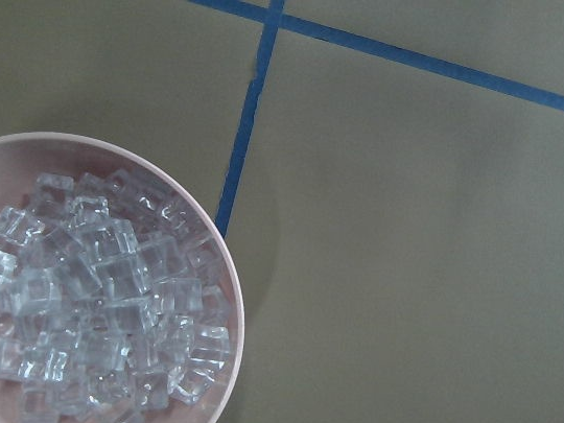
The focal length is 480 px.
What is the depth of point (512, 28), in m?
0.347
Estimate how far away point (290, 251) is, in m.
0.355
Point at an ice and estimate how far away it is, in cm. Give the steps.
Pixel: (174, 295)
Edges: (153, 295), (201, 295)
Span in the image = 201 − 153 = 48 px
True span ≈ 3.0 cm
Distance = focal length × true span ÷ span in the image = 480 × 3.0 ÷ 48 = 30.0 cm
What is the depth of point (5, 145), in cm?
25.0
